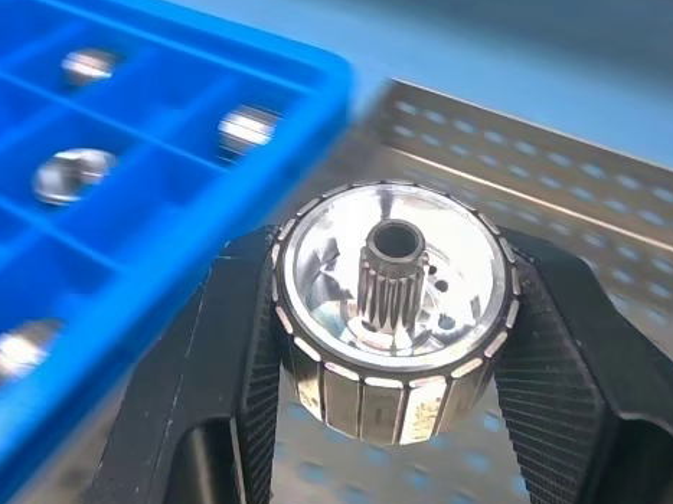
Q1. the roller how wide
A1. Approximately 3.3 centimetres

